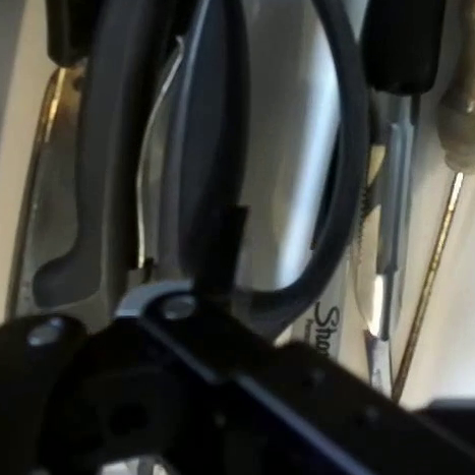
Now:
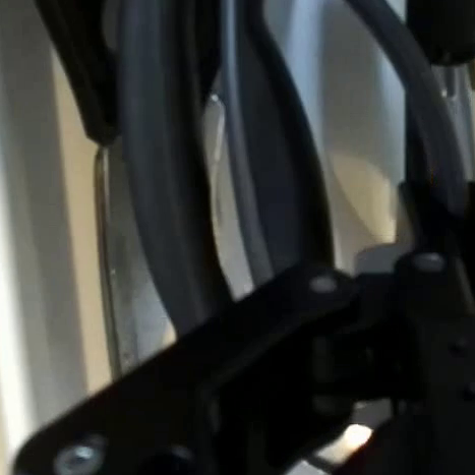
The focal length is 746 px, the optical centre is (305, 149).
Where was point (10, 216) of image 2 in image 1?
out of view
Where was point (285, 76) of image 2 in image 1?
[242, 39]
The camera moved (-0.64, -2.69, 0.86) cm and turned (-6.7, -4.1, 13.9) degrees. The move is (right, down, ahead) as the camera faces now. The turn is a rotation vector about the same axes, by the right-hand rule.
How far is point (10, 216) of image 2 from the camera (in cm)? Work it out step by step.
Same point in image 1: out of view, so can't triangulate
Depth: about 15.7 cm
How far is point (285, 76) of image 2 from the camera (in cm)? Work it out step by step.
Same point in image 1: (242, 39)
Lens distortion: small
Corrected for the turn = (242, 39) rotated by (6.7, 4.1, -13.9) degrees = (259, -38)
Disparity in y = -38 - 76 = -114 px
Pixels from centre = -38 - 149 = -187 px
Depth = (focal length * move down - pixels from centre * move ahead) / disparity = (746 * (-2.69) - (-187) * 0.86) / (-114) = (-2006.74 - (-160.82)) / (-114) = -1845.92 / (-114) = 16.2 cm
